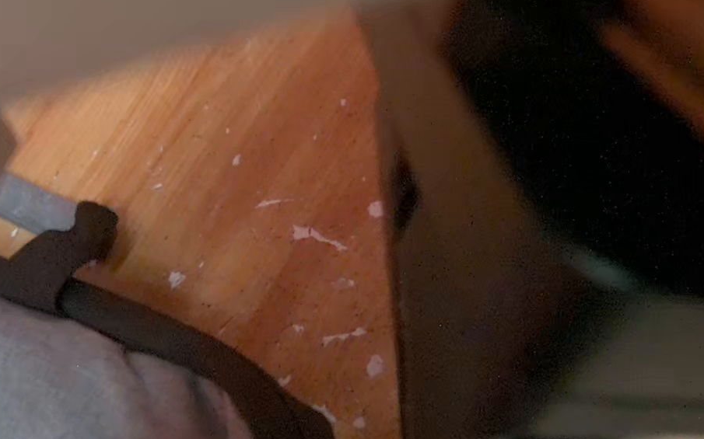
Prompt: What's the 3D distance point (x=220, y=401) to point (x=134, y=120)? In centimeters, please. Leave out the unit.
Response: 13.5

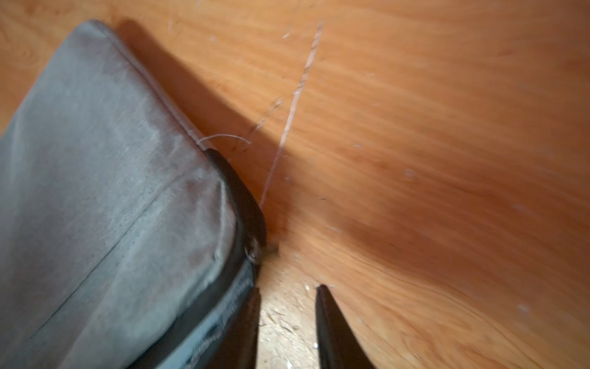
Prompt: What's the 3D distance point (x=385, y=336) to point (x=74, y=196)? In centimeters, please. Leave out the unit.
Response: 26.8

